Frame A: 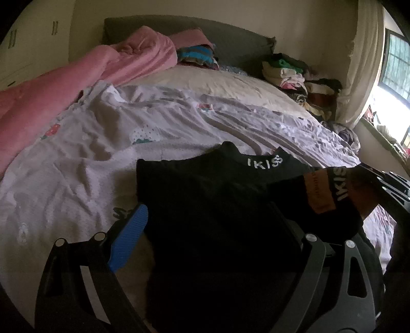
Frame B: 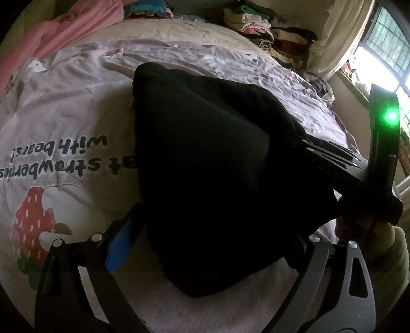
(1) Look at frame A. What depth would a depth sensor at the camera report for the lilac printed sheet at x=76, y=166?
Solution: 17.4 centimeters, roughly.
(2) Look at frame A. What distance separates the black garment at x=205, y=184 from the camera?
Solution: Roughly 18.9 centimeters.
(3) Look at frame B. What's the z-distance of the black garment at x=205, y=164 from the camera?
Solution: 11.0 centimeters, roughly.
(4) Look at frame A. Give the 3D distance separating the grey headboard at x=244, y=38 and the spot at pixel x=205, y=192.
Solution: It's about 201.9 centimeters.
